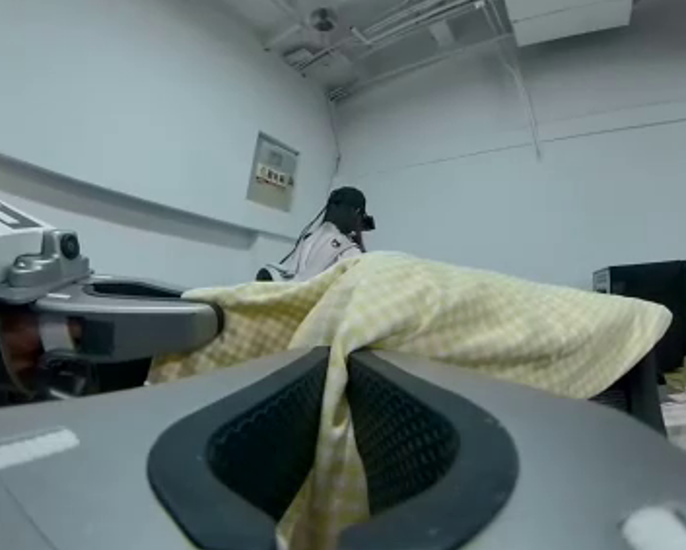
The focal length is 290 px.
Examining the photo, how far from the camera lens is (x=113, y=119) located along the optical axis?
50.72 inches

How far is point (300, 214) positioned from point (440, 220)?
1.19m

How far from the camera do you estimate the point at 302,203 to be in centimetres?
255.1

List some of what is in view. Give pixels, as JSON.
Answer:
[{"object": "fabric", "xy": [325, 492]}]

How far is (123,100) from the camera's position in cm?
130.3

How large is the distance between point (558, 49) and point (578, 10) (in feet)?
1.39

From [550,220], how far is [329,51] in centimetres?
223.8

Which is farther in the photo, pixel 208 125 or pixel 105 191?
pixel 208 125

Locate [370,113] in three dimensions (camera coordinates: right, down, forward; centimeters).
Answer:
(27.6, -156.6, 258.1)

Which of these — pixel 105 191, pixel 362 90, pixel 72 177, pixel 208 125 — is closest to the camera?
pixel 72 177

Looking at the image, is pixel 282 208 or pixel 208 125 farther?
pixel 282 208

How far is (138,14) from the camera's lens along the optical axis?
120.0 cm

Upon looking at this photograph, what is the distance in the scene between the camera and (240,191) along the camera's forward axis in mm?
2048

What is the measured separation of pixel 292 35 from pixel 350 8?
56.8 centimetres

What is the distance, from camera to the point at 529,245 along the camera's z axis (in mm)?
1767

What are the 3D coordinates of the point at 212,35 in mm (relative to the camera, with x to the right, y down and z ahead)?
(-1010, -1765, 1645)

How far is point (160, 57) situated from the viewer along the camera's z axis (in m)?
1.40

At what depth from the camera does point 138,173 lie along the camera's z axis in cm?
147.4
